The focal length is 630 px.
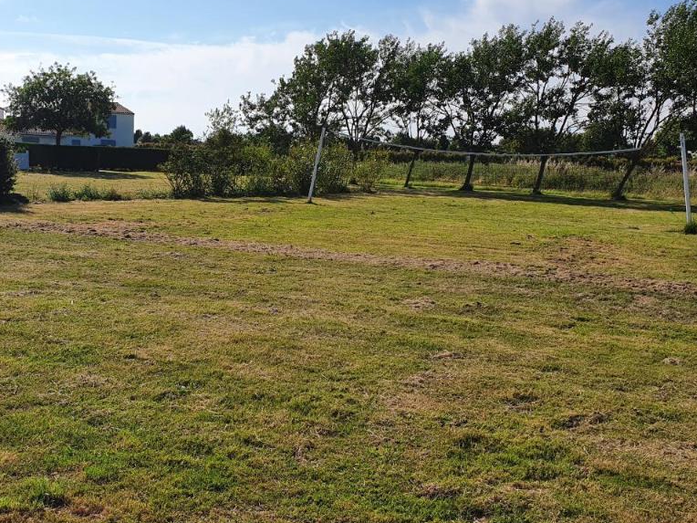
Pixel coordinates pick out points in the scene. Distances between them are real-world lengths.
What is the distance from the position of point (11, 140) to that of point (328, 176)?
1292cm

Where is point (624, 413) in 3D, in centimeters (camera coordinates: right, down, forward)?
(184, 102, 460)

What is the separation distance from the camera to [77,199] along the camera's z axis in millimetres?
18251

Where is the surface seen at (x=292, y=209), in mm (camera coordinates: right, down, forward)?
(-1686, -1543, 18512)

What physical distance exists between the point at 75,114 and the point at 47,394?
4336 cm

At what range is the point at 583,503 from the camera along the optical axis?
3415 mm

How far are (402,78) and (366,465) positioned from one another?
116ft

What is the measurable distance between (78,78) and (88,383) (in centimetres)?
4379

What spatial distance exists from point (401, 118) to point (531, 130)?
9.22 metres

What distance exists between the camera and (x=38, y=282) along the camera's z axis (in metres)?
7.06

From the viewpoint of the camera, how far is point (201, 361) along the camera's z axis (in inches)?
192

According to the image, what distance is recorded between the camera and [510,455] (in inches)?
151

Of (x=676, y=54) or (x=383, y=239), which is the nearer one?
(x=383, y=239)

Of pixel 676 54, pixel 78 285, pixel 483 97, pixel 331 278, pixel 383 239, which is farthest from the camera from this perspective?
pixel 483 97

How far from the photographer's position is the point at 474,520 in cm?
320

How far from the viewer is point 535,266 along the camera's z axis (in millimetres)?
10370

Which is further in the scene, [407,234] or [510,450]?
[407,234]

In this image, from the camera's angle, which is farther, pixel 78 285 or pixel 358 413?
pixel 78 285

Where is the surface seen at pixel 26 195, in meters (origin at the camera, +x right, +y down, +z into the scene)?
(-10.00, -2.04, 18.52)

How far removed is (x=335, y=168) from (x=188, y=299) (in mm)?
20088

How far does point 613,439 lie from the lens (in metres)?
4.19

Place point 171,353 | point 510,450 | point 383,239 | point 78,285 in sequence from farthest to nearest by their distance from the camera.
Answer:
point 383,239 → point 78,285 → point 171,353 → point 510,450

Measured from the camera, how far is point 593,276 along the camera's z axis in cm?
973
